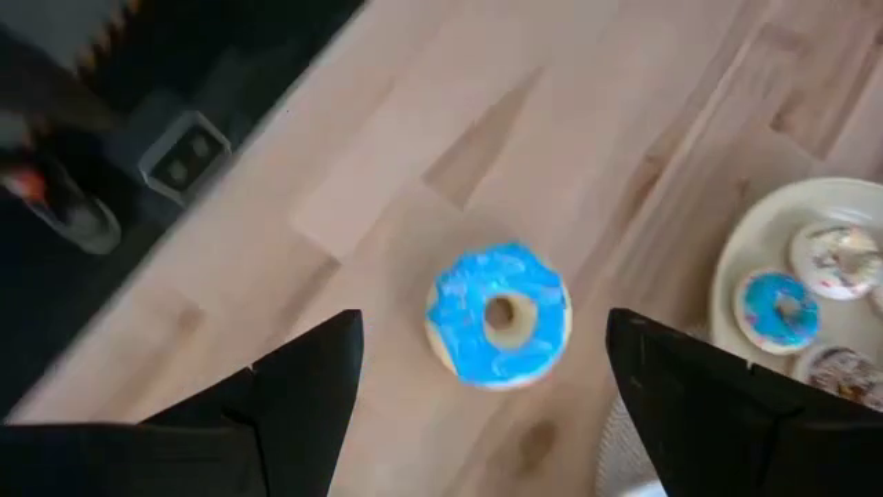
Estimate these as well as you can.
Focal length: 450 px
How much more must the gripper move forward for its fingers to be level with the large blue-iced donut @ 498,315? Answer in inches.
5.1 in from the fingertips.
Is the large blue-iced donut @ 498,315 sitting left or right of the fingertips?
Looks like right.
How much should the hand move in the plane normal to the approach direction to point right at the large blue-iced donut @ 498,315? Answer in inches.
Move 0.7 in to the right and 2.6 in down.
